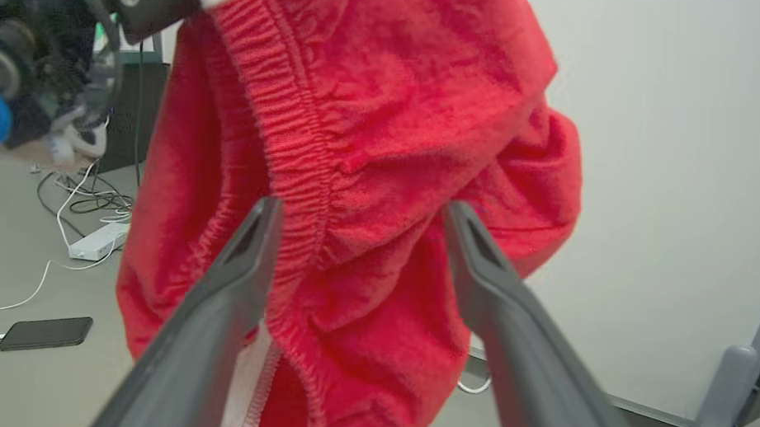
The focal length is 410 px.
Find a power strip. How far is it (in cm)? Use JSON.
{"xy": [103, 241], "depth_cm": 119.0}
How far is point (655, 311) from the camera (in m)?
0.618
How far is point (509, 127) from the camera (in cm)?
11.8
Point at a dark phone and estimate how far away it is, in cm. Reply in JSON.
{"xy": [63, 331], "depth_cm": 85.7}
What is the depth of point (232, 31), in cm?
9.6
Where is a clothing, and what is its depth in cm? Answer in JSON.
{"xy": [353, 107], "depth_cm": 11.0}
